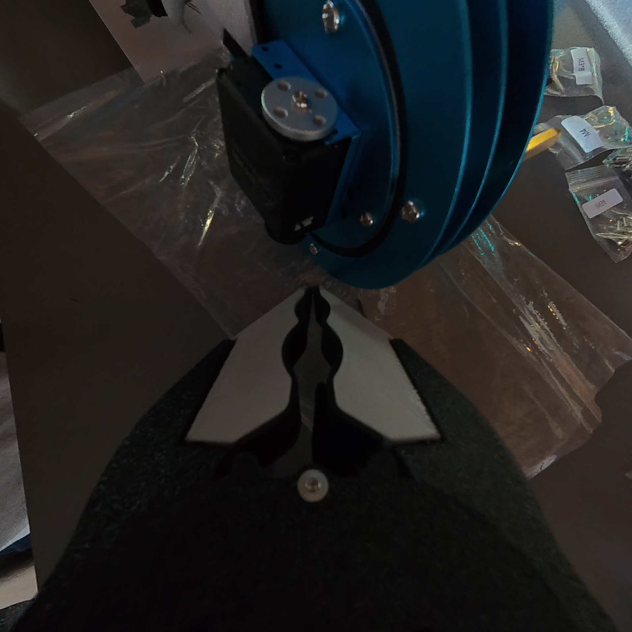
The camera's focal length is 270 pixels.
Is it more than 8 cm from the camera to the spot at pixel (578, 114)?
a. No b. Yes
b
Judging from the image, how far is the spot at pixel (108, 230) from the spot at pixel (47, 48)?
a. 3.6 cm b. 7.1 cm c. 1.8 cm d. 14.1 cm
d
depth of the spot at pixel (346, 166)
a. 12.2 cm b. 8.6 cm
b
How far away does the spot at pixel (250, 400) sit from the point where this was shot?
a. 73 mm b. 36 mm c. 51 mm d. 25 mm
a
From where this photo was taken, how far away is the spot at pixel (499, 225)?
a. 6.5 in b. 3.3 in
a
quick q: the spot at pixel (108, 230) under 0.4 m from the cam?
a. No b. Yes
b
